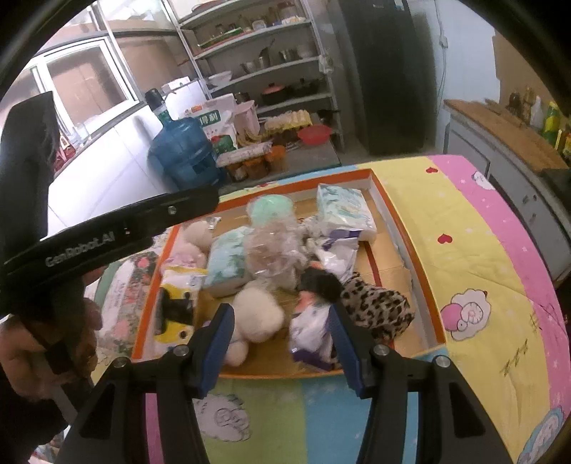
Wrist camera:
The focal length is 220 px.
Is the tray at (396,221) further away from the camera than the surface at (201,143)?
no
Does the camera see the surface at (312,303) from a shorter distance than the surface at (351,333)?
no
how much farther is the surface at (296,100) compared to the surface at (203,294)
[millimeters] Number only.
1295
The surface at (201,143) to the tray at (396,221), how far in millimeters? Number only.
924
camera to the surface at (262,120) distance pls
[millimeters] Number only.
1288
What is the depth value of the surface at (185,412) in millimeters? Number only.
48
